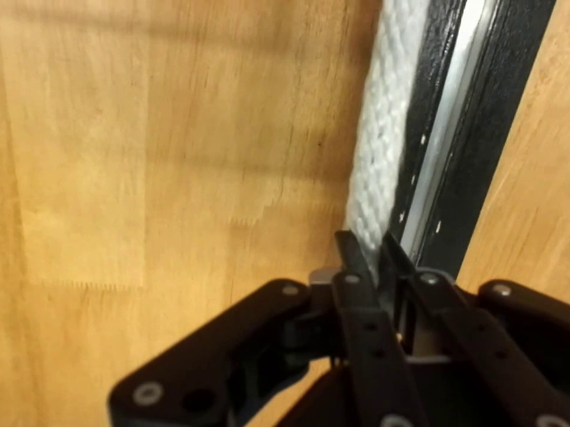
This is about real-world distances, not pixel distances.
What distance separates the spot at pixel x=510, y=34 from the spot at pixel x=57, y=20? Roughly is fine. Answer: Roughly 23 centimetres in a straight line.
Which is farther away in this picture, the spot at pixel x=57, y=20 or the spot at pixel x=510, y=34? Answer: The spot at pixel x=57, y=20 is more distant.
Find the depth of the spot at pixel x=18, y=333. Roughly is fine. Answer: The camera is 32 centimetres from the spot at pixel x=18, y=333.
